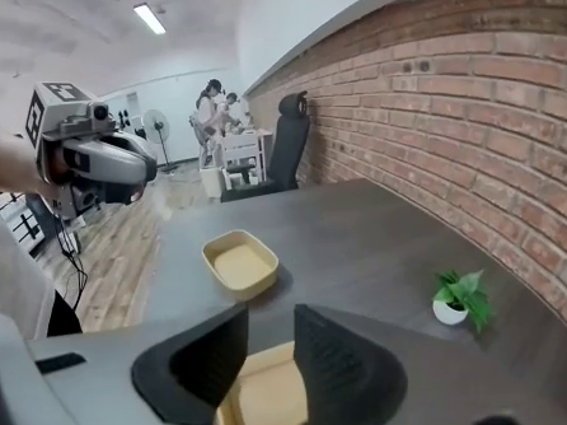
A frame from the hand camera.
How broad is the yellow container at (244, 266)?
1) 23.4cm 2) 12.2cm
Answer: 2
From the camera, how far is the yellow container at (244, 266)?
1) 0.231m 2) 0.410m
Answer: 2
